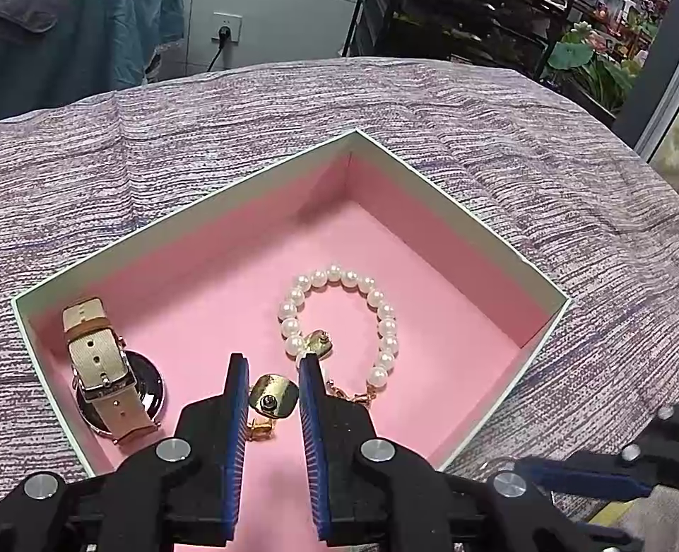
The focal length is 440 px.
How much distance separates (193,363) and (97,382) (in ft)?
0.222

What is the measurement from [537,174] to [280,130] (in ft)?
0.683

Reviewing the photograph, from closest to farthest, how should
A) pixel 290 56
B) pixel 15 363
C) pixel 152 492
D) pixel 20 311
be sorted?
1. pixel 152 492
2. pixel 20 311
3. pixel 15 363
4. pixel 290 56

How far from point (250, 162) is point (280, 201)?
65mm

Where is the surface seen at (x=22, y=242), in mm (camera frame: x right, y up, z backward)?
(-180, 18, -200)

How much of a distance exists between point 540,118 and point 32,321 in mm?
476

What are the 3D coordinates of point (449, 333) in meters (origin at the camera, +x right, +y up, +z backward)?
(0.058, -0.030, -0.222)

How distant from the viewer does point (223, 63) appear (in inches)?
47.45

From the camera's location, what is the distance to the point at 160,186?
0.244 metres

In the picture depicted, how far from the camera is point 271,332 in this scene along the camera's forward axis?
20.5 centimetres

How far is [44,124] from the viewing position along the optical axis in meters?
0.270

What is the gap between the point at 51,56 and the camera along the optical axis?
0.527m

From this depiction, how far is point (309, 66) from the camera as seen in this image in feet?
1.228

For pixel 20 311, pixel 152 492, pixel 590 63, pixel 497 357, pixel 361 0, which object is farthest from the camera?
pixel 590 63

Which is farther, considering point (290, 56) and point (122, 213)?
point (290, 56)

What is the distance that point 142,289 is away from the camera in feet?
0.610

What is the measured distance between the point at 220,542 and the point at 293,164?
18.0 cm

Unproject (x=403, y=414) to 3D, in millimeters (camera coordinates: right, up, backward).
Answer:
(31, -63, -193)

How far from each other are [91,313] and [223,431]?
8.0 cm

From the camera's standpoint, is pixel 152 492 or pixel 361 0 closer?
pixel 152 492

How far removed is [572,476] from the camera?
0.467ft

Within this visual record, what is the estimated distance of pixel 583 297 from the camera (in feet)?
0.856

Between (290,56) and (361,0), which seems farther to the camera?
(290,56)
